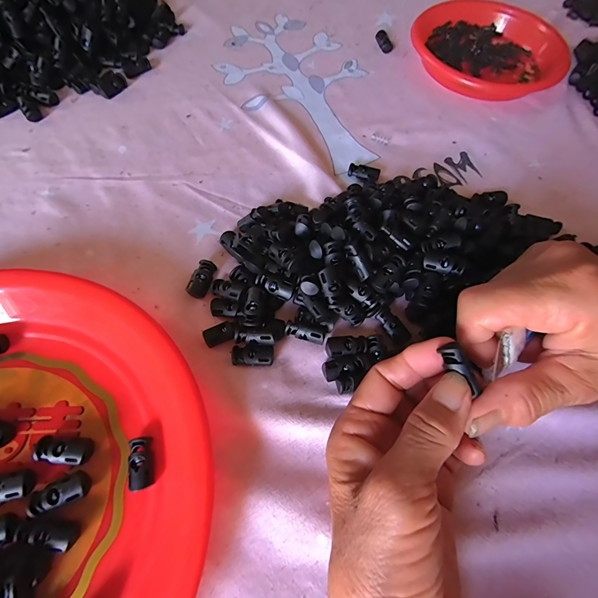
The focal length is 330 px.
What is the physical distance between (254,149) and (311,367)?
0.682 feet

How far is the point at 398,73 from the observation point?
0.363 metres

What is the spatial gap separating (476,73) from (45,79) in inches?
17.36

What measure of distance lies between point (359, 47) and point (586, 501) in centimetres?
45.6

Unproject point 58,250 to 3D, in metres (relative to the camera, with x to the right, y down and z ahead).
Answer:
(-0.184, -0.037, 0.254)

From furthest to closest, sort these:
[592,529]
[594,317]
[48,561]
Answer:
[592,529]
[48,561]
[594,317]

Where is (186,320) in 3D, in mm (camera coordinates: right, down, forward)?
(-80, 15, 235)

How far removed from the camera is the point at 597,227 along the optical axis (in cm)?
28.0

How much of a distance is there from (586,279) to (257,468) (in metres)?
0.192

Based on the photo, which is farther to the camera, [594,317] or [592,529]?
[592,529]

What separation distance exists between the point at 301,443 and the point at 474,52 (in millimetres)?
447

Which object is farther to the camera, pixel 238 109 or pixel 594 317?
pixel 238 109

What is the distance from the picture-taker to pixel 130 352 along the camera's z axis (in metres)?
0.210

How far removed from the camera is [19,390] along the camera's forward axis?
20.5cm

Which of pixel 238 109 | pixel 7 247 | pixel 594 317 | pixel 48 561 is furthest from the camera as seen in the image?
pixel 238 109

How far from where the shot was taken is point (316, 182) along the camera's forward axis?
0.286 metres

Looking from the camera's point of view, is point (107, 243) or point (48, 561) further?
point (107, 243)

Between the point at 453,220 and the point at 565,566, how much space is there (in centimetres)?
22.3

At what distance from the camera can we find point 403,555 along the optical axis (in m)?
0.125

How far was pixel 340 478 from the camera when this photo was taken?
0.160 m

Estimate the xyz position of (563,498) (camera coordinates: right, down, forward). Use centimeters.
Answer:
(15.7, 11.9, 19.8)

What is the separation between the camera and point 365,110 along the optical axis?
331 mm

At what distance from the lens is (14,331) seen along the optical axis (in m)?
0.219
